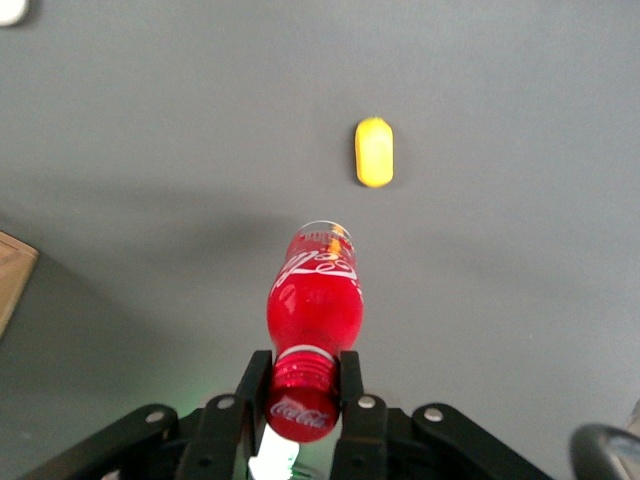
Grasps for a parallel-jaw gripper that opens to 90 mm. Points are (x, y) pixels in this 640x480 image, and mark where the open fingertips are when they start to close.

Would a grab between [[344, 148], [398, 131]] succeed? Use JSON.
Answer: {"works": true}

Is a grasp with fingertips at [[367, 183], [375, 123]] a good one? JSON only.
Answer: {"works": false, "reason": "finger_hits_object"}

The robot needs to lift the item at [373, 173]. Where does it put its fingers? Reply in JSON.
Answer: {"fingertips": [[346, 152], [395, 149]]}

